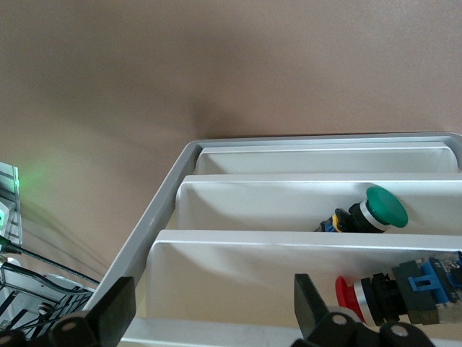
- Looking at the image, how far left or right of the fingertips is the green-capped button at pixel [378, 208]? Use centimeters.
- Roughly 12.3 centimeters to the right for the green-capped button at pixel [378, 208].
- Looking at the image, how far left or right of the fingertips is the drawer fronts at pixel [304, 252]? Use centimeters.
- Roughly 5.8 centimeters to the right for the drawer fronts at pixel [304, 252].
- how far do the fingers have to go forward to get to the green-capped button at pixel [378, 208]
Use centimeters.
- Still 5.4 centimeters.
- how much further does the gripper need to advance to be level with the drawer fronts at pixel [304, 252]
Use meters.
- Something like 0.024 meters.
